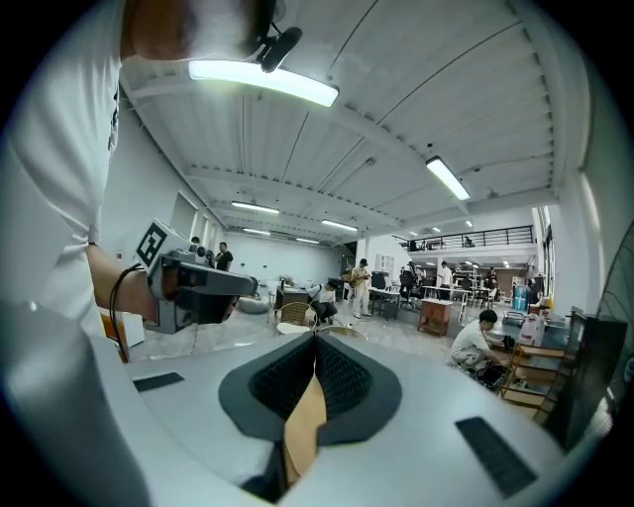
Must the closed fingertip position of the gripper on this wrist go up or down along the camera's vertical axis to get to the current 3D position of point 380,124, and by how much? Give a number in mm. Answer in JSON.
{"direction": "up", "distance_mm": 1535}

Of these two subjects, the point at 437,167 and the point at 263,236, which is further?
the point at 263,236

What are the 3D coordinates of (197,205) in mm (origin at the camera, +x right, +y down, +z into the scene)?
(-3067, -1263, 3016)

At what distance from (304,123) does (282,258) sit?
15.389 ft

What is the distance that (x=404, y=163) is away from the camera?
5.969 ft

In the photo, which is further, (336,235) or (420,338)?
(336,235)

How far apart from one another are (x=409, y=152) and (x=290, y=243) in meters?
4.82

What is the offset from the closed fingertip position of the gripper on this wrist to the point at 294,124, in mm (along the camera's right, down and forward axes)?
(-279, -1587, 1278)

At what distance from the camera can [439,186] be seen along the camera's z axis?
2115 mm

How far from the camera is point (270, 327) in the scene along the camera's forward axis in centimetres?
263.4

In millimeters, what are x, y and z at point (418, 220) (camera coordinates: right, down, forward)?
(2690, -954, 3526)

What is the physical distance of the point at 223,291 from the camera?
166 mm

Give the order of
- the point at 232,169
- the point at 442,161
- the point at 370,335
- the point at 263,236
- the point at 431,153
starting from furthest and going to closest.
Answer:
the point at 263,236
the point at 370,335
the point at 232,169
the point at 431,153
the point at 442,161

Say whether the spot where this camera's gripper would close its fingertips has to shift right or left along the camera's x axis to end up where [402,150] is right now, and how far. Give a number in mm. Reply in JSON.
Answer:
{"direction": "right", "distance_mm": 1035}

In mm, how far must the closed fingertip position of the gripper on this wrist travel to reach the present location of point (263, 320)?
3295

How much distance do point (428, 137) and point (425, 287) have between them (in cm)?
351.8

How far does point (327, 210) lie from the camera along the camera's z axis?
13.038 feet

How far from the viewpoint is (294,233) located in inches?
215.31

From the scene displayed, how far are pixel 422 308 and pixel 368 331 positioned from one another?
142.7cm

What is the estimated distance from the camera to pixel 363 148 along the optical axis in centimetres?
168.3

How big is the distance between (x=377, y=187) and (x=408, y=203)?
1.00m

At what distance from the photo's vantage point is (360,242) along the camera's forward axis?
5539mm

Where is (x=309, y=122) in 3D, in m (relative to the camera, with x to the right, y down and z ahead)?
(-0.111, -1.527, 1.357)

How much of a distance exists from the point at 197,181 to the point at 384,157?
3.60 meters

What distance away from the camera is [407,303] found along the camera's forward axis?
4096 millimetres

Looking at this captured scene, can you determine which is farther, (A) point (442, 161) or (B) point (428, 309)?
(B) point (428, 309)

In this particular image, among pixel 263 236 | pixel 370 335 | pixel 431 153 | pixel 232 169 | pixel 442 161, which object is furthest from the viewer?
pixel 263 236
